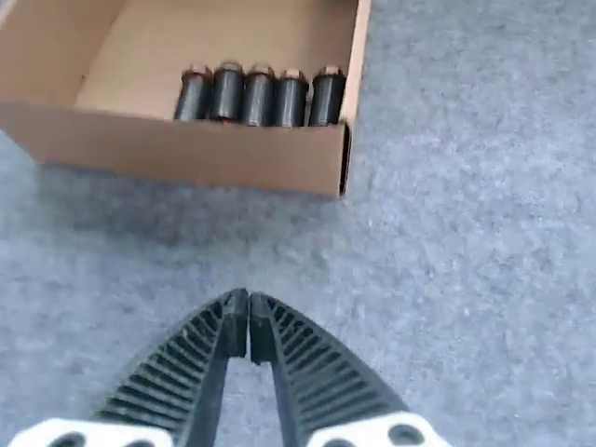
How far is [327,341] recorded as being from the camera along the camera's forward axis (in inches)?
4.01

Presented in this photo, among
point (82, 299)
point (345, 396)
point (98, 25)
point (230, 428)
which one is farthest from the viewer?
point (98, 25)

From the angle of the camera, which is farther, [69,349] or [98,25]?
[98,25]

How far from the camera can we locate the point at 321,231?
221 millimetres

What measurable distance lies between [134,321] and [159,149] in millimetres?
86

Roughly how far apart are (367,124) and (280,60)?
0.076 m

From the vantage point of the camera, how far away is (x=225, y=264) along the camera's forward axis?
0.218 meters

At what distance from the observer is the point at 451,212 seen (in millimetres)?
219

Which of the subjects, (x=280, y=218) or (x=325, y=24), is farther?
(x=325, y=24)

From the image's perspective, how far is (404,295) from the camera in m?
0.203

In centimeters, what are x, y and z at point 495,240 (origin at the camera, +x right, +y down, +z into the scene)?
(9.5, 0.9, 21.1)

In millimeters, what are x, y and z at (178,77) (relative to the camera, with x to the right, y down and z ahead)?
(-83, -96, 277)

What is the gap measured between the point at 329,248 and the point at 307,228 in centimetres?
1.6

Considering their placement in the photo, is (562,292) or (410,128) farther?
(410,128)

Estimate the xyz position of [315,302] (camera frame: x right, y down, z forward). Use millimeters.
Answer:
(5, 38, 205)

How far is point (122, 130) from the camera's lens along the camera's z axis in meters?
0.200

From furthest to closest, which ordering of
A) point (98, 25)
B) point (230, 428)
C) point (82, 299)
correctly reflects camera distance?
point (98, 25) → point (82, 299) → point (230, 428)

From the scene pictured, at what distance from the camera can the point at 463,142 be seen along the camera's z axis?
0.776 ft

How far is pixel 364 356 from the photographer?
192 mm

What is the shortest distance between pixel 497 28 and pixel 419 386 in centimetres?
23.3

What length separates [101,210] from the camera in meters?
0.239

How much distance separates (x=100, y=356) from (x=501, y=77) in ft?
0.891

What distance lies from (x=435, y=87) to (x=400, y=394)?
6.97 inches
